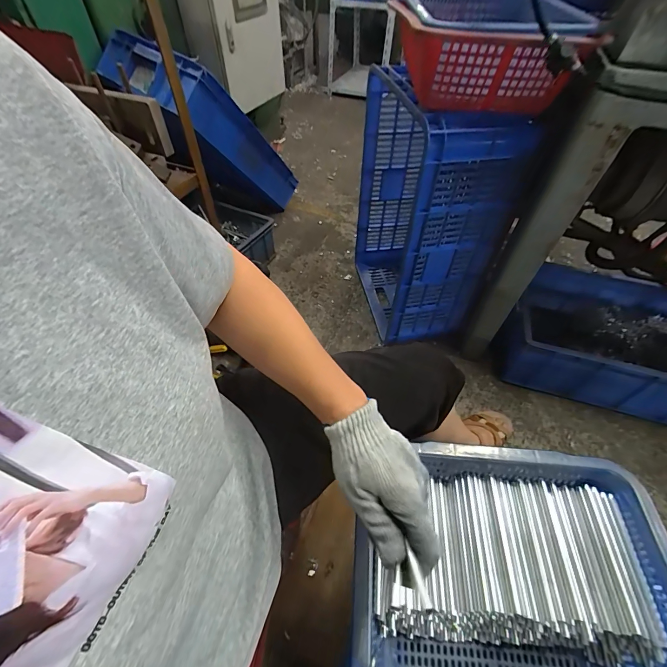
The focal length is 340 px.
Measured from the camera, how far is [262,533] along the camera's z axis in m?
0.323

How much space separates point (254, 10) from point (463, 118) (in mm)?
1190

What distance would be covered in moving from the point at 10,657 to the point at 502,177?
32.05 inches

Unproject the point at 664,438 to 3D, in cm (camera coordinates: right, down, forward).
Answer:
(83.2, 26.5, 85.4)

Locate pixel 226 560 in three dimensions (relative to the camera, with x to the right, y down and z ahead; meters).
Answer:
(-0.083, 0.177, 0.265)

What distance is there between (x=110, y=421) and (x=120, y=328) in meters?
0.048

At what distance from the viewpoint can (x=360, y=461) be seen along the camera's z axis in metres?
0.288

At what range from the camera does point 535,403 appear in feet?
3.000

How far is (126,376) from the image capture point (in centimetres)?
17.8

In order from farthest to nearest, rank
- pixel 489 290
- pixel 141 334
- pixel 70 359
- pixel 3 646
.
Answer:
pixel 489 290, pixel 141 334, pixel 70 359, pixel 3 646

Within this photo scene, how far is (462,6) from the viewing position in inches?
30.59

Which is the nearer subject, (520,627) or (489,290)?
(520,627)

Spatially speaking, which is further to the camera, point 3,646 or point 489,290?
point 489,290

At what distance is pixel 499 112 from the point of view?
59.2 centimetres

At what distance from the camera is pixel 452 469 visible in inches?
18.25

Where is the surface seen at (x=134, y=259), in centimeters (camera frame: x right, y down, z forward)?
(-11.3, -4.2, 19.4)

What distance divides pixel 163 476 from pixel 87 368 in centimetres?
6.7

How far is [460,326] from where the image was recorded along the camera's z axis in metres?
1.045

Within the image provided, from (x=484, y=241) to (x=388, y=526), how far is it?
27.78 inches

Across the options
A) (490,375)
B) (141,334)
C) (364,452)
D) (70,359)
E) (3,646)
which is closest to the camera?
(3,646)

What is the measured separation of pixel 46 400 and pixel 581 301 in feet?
4.311

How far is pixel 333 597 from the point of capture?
62.9 centimetres

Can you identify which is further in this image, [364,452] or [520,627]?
[520,627]
